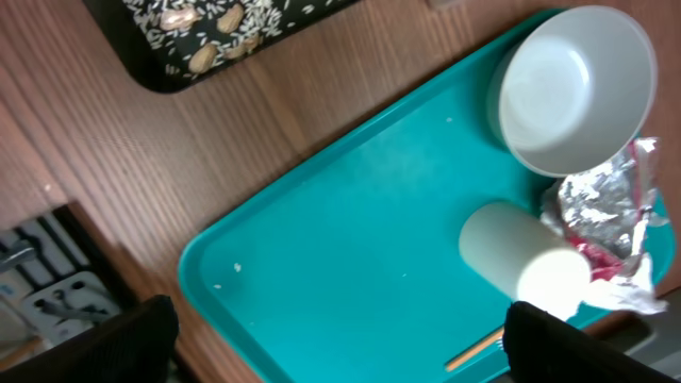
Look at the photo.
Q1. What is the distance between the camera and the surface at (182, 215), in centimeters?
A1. 29.9 cm.

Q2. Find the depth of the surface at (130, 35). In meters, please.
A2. 0.249 m.

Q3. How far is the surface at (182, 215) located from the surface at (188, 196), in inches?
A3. 0.7 in.

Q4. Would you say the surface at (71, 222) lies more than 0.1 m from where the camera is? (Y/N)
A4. Y.

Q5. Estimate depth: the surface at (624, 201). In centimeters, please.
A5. 27.8 cm.

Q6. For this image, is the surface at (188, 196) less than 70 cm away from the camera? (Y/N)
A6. Y.

